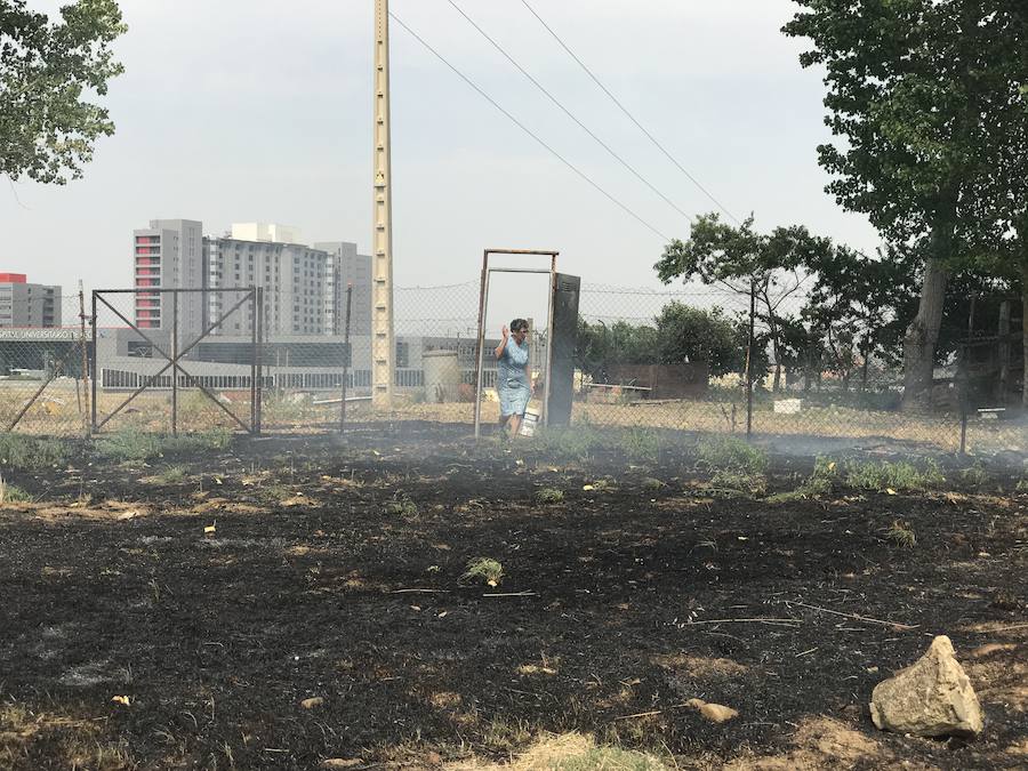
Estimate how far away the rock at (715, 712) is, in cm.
350.0
